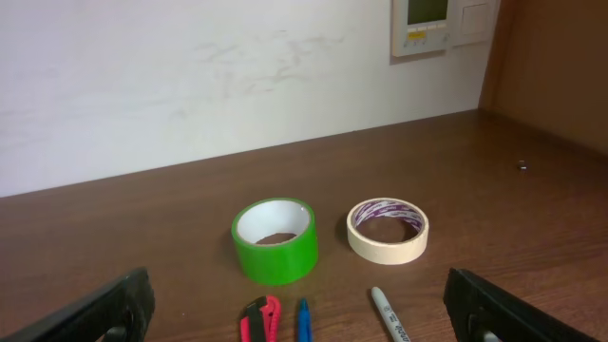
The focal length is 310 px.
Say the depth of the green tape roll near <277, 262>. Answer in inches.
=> 12.0 in
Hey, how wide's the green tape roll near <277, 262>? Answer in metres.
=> 0.082 m
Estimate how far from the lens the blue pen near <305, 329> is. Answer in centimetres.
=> 26.2 cm
